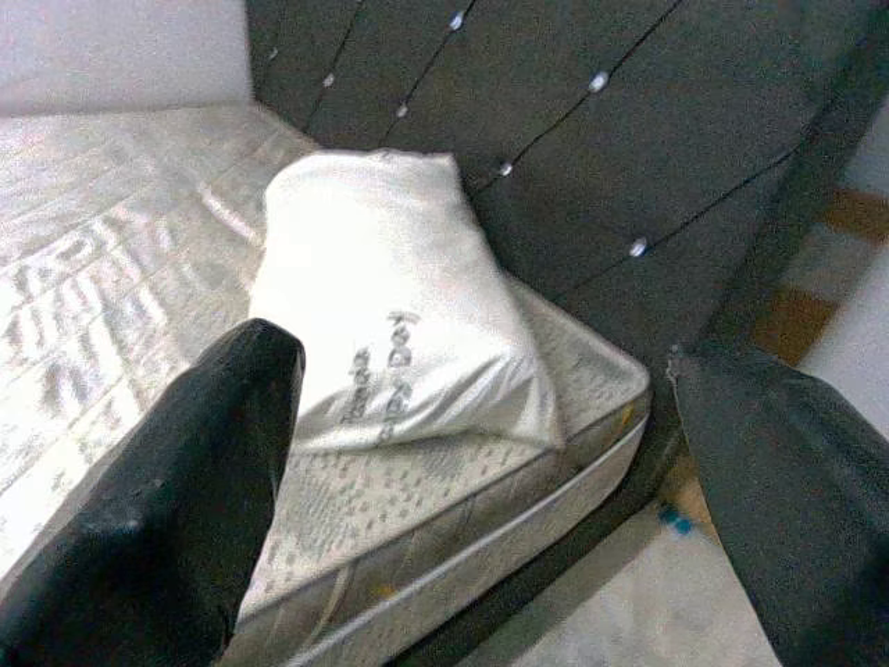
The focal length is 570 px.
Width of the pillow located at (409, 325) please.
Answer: That'd be about 0.333 m.
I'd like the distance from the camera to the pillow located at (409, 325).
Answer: Estimated at 0.617 m.
